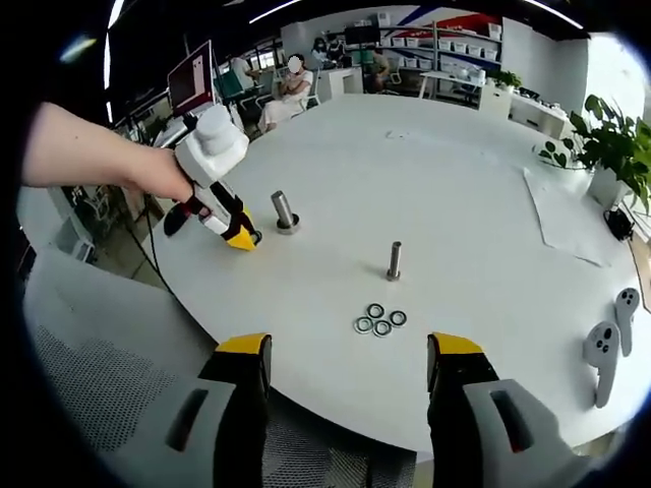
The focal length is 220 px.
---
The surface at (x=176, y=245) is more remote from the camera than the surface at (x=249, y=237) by 5.9 centimetres.
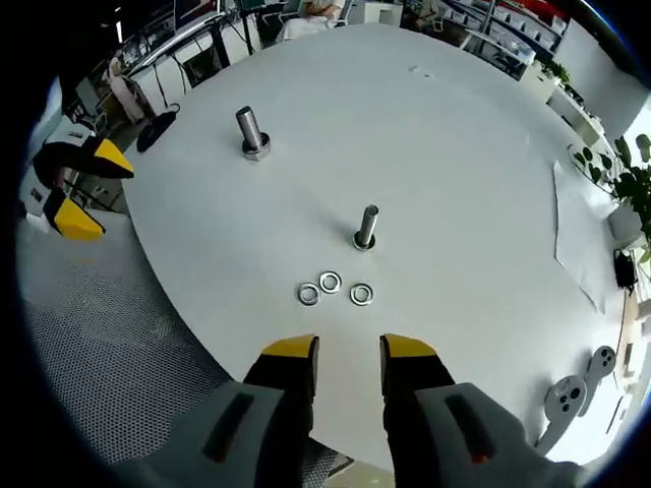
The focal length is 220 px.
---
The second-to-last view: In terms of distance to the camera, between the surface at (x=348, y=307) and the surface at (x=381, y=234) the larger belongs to the surface at (x=381, y=234).
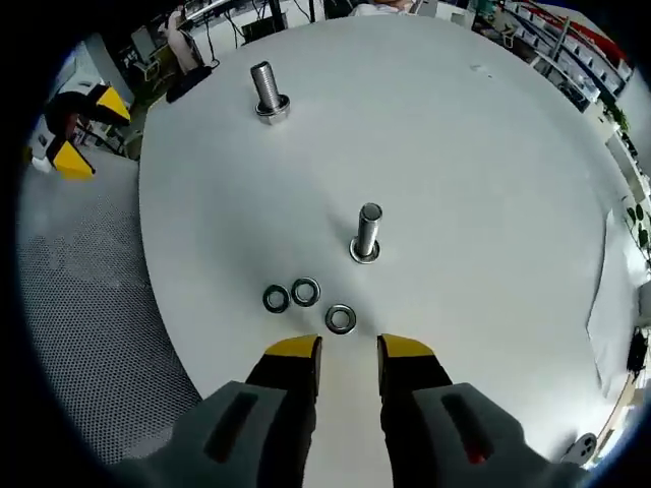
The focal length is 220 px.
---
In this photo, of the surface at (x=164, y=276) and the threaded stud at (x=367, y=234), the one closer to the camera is the threaded stud at (x=367, y=234).
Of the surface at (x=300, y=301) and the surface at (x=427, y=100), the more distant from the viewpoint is the surface at (x=427, y=100).
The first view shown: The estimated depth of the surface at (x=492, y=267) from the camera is 23.4 centimetres.
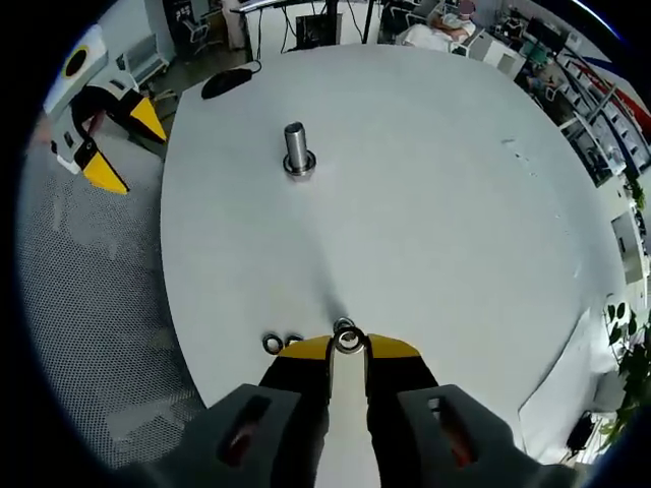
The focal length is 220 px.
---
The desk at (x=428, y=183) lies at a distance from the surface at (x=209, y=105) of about 41.0 centimetres.
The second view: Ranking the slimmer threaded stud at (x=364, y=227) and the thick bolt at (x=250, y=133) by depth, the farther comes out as the thick bolt.
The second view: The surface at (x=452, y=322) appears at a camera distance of 16.8 centimetres.
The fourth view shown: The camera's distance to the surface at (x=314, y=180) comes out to 23.2 centimetres.
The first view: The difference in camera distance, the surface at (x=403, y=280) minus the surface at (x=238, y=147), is 5.0 centimetres.
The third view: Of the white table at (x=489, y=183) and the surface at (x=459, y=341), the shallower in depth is the surface at (x=459, y=341).
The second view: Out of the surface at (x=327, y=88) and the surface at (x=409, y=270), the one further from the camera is the surface at (x=327, y=88).
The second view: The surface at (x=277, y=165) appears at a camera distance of 23.0 centimetres.
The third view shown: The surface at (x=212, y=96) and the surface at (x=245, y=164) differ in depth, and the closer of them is the surface at (x=245, y=164).
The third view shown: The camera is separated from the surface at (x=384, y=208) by 15.3 centimetres.
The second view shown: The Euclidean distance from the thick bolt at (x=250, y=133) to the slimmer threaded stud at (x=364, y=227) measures 16.6 centimetres.
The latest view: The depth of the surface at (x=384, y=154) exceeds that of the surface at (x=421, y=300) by 5.8 centimetres.
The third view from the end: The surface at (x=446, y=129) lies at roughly 26.3 centimetres from the camera.
